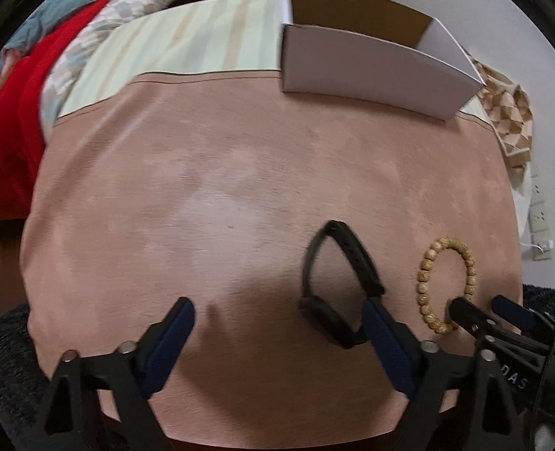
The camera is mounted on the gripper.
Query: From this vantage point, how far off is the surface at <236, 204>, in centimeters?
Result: Approximately 15.5cm.
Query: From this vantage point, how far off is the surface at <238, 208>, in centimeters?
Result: Approximately 15.5cm.
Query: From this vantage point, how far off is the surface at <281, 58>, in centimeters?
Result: Approximately 14.5cm.
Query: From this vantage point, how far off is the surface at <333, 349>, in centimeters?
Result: Approximately 13.8cm.
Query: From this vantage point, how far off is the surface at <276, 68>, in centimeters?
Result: Approximately 18.2cm.
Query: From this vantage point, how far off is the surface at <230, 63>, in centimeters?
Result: Approximately 18.2cm.
